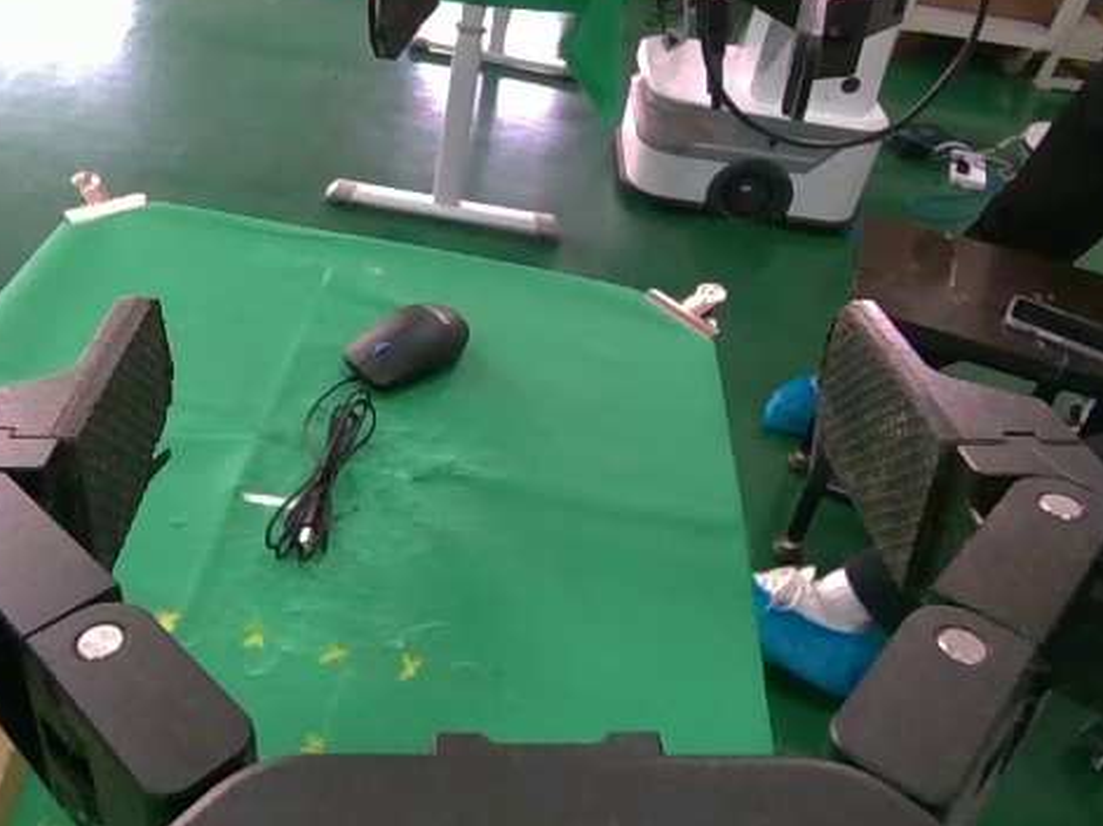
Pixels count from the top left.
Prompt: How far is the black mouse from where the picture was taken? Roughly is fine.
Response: 764 mm

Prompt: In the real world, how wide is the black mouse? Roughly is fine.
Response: 57 mm

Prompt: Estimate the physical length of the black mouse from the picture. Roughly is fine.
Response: 96 mm

